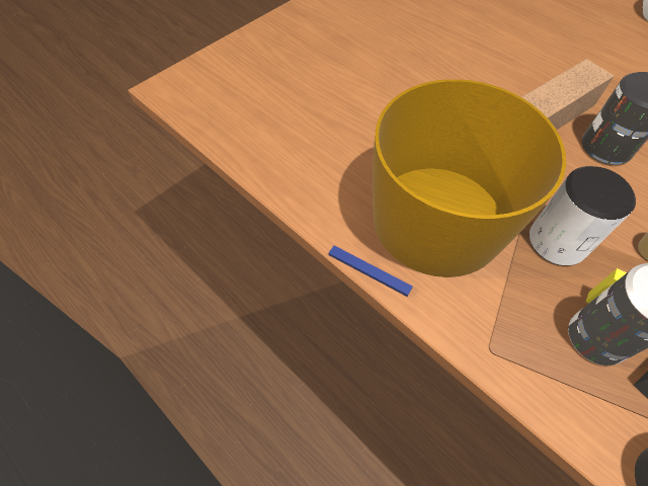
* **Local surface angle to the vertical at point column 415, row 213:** 3°
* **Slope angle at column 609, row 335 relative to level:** 90°
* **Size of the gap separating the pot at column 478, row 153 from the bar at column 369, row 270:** 2.3 centimeters
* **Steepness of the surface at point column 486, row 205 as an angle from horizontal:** 0°
